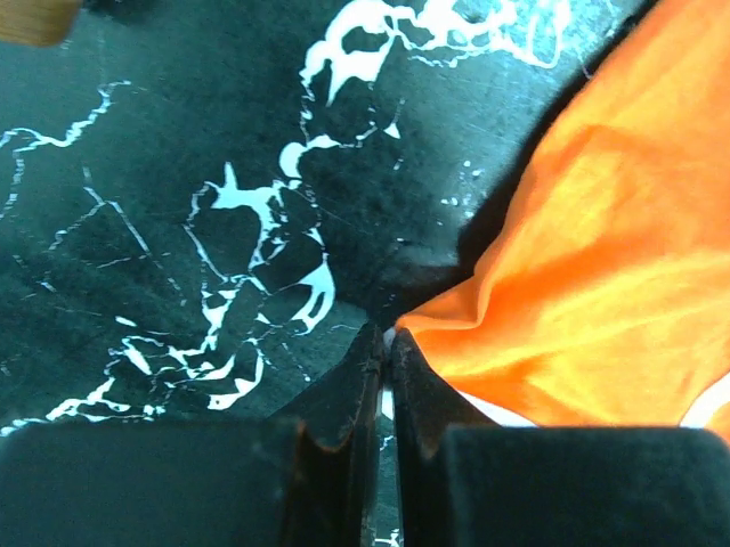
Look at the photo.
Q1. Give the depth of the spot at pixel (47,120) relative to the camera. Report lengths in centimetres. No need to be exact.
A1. 13 cm

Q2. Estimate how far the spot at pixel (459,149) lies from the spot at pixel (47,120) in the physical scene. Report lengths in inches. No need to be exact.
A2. 4 in

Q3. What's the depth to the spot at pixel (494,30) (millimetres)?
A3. 117 mm

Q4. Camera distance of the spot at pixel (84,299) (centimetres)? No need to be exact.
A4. 16 cm

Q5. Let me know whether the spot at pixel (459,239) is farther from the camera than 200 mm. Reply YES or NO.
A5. NO

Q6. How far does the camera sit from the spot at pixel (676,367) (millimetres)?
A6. 156 mm

